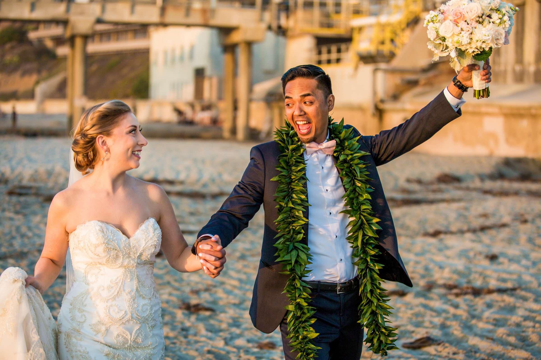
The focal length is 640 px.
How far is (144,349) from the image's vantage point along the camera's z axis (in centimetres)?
342

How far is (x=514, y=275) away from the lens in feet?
27.6

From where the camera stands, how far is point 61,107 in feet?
221

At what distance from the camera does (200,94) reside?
49.9 metres

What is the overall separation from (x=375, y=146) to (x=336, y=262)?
75 centimetres

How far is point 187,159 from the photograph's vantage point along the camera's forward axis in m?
20.2

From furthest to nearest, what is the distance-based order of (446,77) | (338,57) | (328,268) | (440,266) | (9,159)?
1. (338,57)
2. (446,77)
3. (9,159)
4. (440,266)
5. (328,268)

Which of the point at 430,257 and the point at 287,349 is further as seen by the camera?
the point at 430,257

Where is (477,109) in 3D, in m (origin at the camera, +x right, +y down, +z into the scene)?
(6.76, -2.33, 20.86)

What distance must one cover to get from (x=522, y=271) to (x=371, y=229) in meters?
5.95

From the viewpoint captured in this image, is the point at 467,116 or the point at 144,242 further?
the point at 467,116

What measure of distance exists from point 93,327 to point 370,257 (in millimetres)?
1525

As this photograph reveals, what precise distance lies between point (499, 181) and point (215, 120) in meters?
27.8

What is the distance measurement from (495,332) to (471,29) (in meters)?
3.72

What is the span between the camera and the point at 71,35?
2845 cm

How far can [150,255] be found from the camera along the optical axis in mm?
3512

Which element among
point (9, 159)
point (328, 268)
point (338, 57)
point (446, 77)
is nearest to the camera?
point (328, 268)

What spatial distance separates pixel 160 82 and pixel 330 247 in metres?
57.6

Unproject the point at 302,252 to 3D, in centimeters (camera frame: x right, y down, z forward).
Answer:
(17, 38, 335)

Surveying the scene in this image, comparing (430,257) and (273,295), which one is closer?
(273,295)

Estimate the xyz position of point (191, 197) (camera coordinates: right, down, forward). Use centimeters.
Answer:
(-181, 40, 1467)

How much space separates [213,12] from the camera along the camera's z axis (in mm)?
30156

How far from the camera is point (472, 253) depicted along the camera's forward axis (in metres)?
9.71
